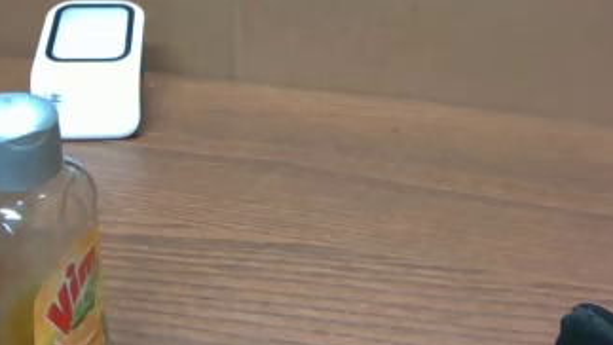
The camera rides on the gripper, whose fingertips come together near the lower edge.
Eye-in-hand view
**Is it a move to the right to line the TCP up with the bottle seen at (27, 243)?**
no

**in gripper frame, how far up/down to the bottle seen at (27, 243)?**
2.4 inches down

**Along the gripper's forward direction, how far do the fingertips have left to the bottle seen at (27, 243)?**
~4.1 inches

